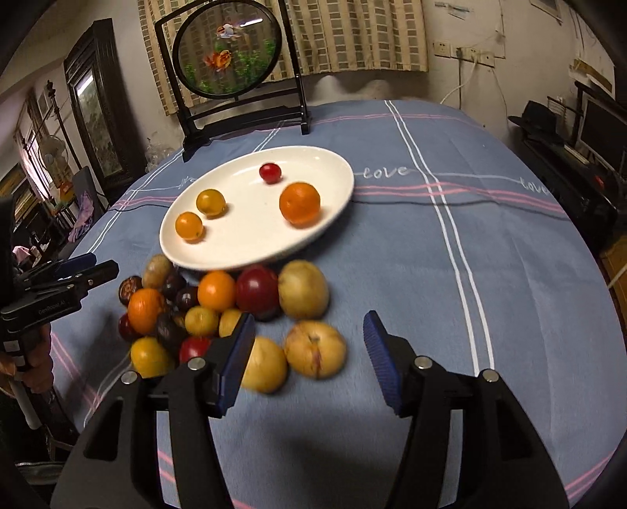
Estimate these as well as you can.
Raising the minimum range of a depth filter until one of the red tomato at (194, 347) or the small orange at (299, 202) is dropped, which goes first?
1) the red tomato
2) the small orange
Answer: 1
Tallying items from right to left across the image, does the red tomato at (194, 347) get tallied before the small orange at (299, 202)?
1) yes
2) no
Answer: 2
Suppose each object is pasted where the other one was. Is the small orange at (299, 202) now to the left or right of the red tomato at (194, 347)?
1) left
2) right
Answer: 1
